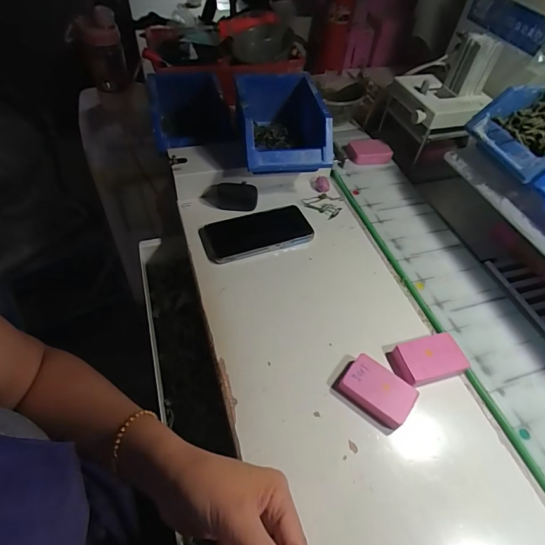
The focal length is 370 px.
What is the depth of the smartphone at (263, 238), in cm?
51.8
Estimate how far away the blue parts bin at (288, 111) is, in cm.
56.3
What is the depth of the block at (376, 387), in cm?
38.0
